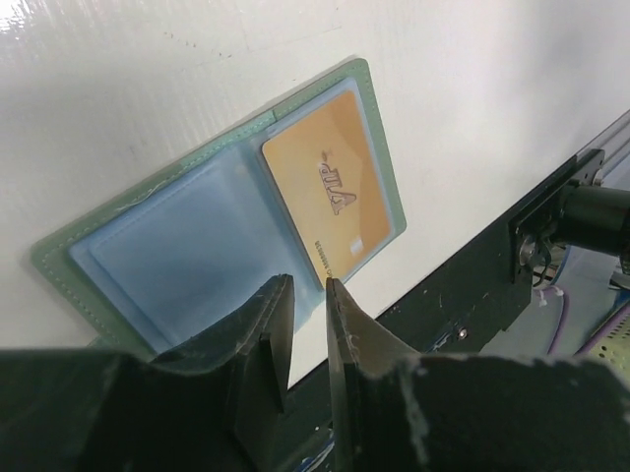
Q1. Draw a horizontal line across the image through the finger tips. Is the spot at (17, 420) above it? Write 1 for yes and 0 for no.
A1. 0

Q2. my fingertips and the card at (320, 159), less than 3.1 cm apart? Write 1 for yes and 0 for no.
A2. 0

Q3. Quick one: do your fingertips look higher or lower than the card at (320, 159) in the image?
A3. lower

